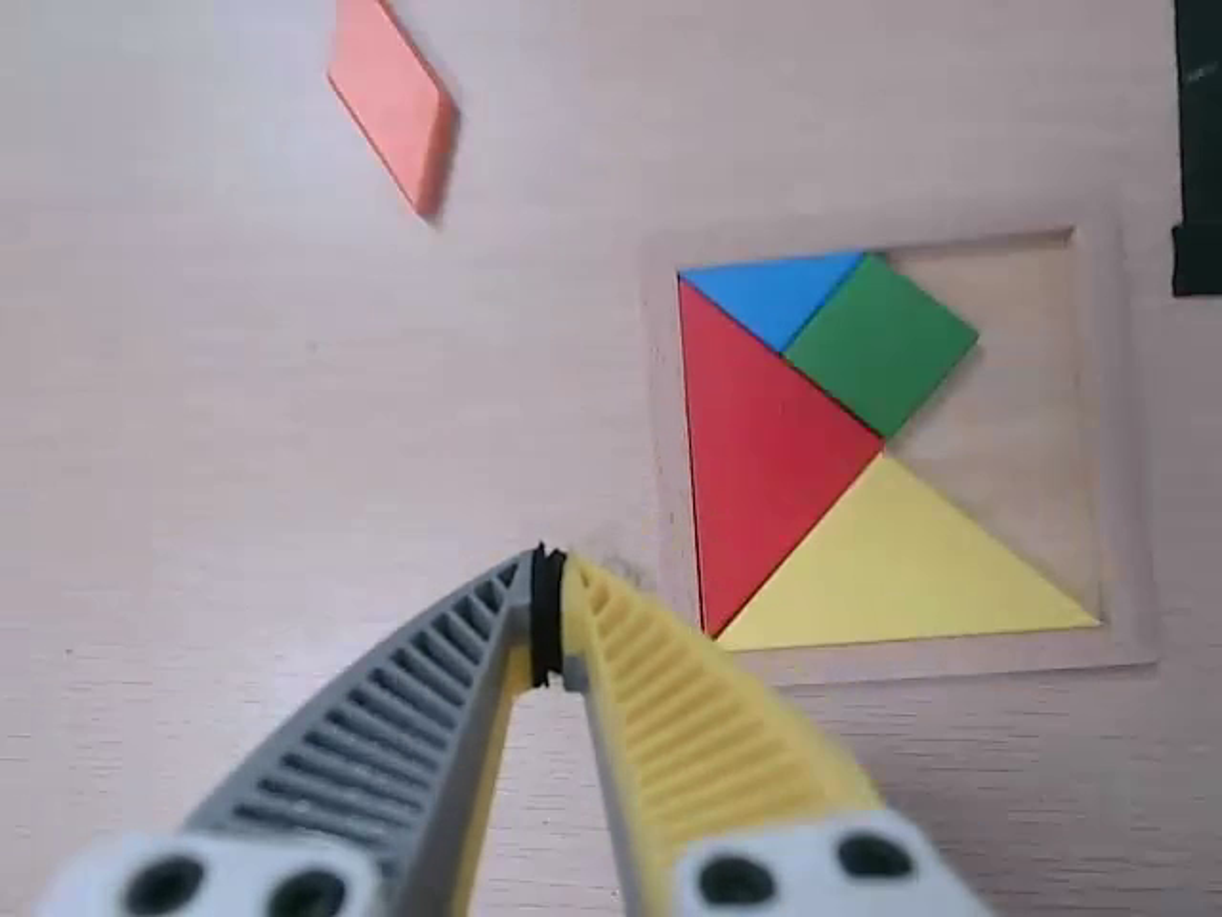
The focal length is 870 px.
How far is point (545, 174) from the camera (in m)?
0.244
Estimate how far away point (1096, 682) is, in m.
0.225
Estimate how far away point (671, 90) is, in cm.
24.0
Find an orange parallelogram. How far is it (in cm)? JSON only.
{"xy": [392, 100], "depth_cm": 24.8}
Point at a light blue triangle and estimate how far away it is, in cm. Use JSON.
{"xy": [774, 295], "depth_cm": 23.3}
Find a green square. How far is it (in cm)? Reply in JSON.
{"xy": [881, 342], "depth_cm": 22.7}
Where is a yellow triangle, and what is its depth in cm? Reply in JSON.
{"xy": [898, 566], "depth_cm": 22.5}
